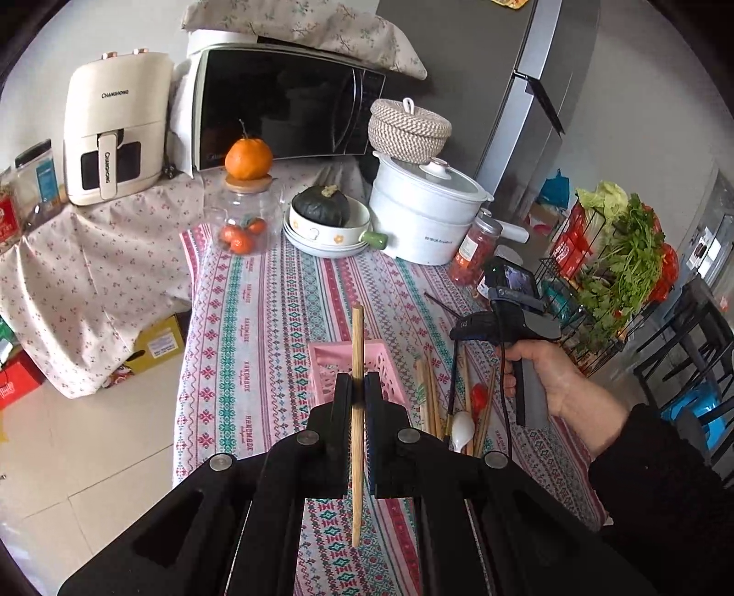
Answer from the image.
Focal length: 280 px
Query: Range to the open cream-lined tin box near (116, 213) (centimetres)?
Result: I don't see the open cream-lined tin box anywhere in the frame.
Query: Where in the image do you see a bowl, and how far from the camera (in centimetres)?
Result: (324, 232), 46.1 cm
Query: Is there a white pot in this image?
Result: Yes
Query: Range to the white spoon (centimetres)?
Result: The distance between the lens and the white spoon is 30.8 cm.
